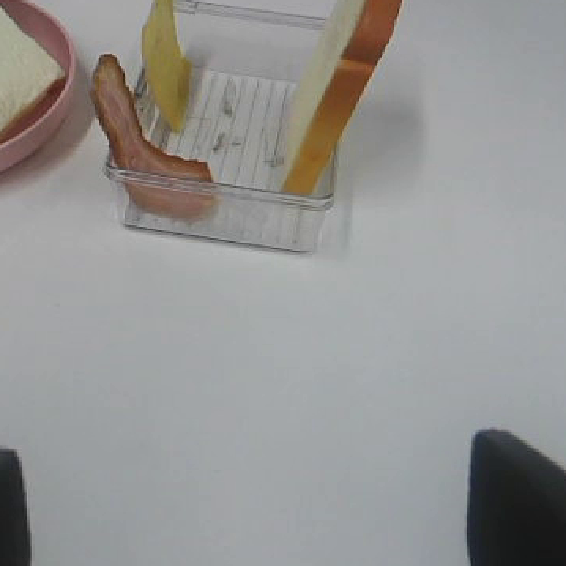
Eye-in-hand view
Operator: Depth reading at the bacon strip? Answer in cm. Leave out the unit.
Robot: 45.3
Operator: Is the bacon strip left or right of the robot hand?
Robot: left
